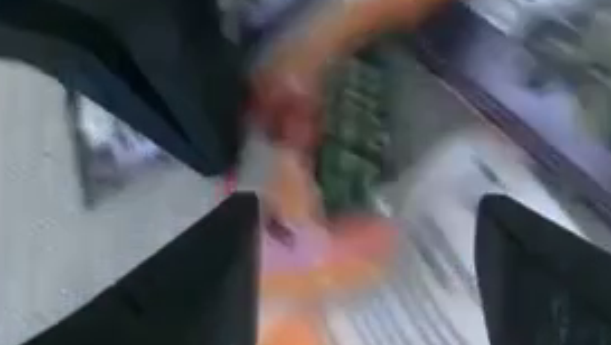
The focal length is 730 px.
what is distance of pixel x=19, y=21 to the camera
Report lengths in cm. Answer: around 15.5 cm
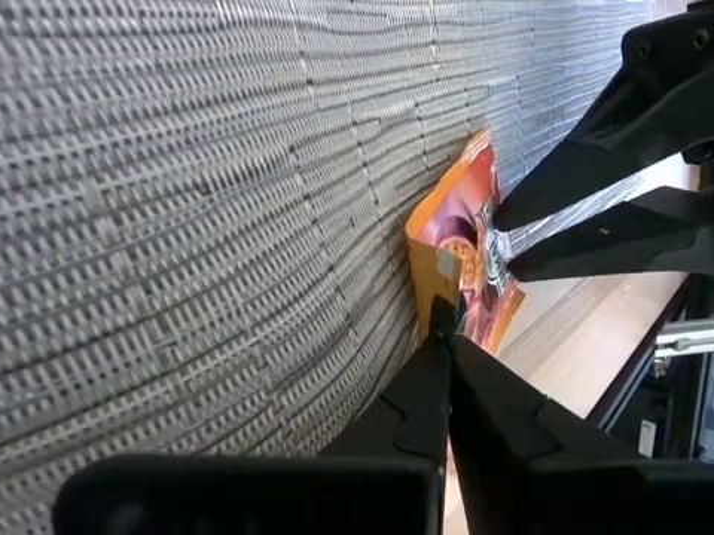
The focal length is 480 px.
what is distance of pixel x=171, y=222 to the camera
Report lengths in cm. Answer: around 7.6 cm
